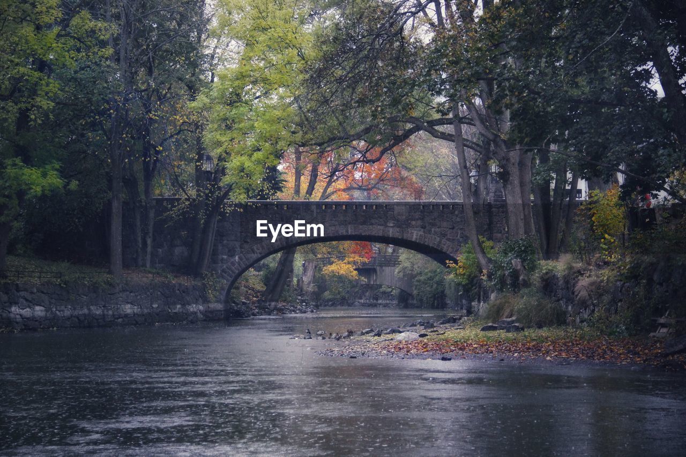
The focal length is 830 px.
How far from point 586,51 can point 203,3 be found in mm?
20083

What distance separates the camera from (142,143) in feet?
98.1

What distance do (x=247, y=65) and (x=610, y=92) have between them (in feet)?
54.2

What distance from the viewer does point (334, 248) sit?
51562 mm

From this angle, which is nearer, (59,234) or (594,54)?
(594,54)

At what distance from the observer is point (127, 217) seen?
114ft

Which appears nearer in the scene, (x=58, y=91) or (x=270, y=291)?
(x=58, y=91)

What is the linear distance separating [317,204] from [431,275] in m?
19.1

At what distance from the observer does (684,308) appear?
13.7 meters

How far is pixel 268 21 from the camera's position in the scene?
94.5 ft

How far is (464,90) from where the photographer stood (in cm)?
2133

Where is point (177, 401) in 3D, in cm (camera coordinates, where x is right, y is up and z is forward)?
(-194, -202, 971)

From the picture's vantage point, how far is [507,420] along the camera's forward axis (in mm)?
7992

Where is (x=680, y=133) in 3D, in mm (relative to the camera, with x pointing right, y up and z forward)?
(5309, 1493, 13070)

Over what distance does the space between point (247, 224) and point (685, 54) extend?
2380cm

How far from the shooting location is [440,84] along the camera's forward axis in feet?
52.6

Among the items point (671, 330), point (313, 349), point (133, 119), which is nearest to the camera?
point (671, 330)

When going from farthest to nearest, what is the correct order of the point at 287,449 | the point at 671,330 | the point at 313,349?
1. the point at 313,349
2. the point at 671,330
3. the point at 287,449

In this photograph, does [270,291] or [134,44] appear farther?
[270,291]

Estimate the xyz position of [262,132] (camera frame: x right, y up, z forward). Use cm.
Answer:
(-263, 312, 2703)

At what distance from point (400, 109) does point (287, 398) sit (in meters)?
9.30

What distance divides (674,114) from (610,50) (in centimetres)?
179

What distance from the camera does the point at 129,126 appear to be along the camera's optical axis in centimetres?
2816
